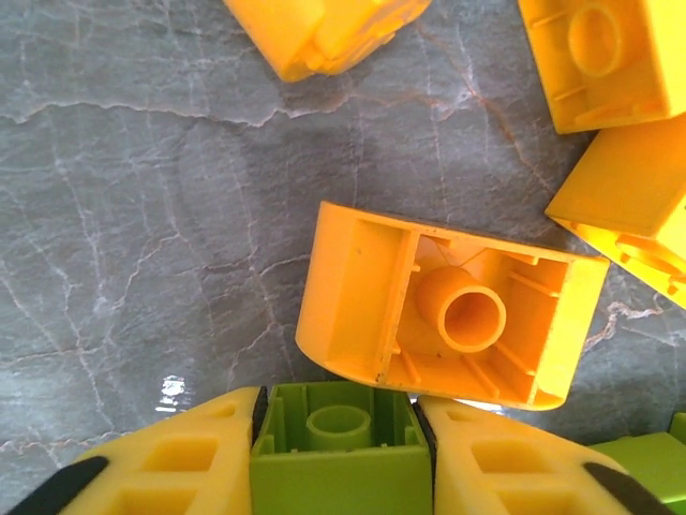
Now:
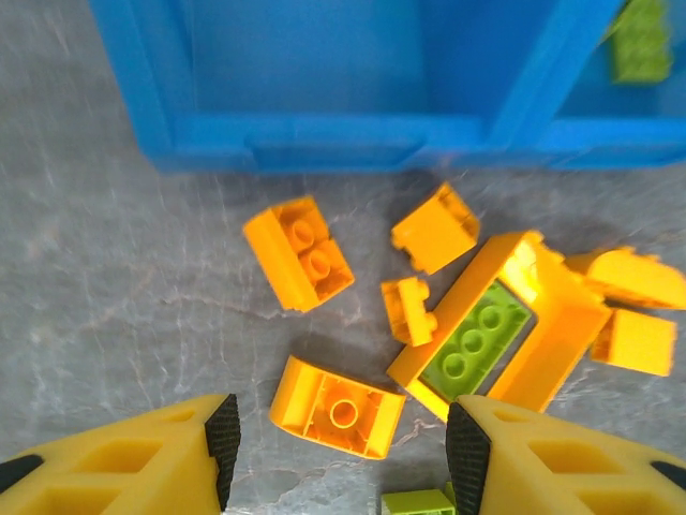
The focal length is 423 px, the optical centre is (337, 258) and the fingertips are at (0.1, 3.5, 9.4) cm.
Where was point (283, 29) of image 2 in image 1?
out of view
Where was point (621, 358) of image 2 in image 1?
out of view
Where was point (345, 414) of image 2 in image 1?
[474, 321]
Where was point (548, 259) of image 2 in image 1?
out of view
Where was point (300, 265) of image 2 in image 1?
out of view
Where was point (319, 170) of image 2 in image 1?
out of view
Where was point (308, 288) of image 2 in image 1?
out of view
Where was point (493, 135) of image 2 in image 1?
out of view
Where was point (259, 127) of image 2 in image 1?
out of view
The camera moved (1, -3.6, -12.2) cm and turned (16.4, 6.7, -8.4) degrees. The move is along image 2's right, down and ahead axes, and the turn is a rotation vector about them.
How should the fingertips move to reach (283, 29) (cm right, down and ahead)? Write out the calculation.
Same point in image 1: out of view, so can't triangulate
Depth by eye ≈ 22.3 cm
Right of the camera = (x - centre x) · depth / focal length = (283 - 337) · 22.3 / 423 = -2.8 cm
Down from the camera = (y - centre y) · depth / focal length = (29 - 258) · 22.3 / 423 = -12.1 cm
Offset = (right, down, depth) - fingertips = (-2.8, -12.1, 22.3) - (0.1, 3.5, 9.4) = (-2.9, -15.6, 12.9) cm
Would the fingertips close on that exact spot? no
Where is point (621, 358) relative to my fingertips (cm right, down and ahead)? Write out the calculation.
Same point in image 1: out of view, so can't triangulate
Depth by eye ≈ 23.1 cm
Right of the camera ≈ 15.7 cm
Down from the camera ≈ 5.5 cm
Offset = (right, down, depth) - fingertips = (15.7, 5.5, 23.1) - (0.1, 3.5, 9.4) = (15.6, 2.0, 13.7) cm
Would the fingertips close on that exact spot? no
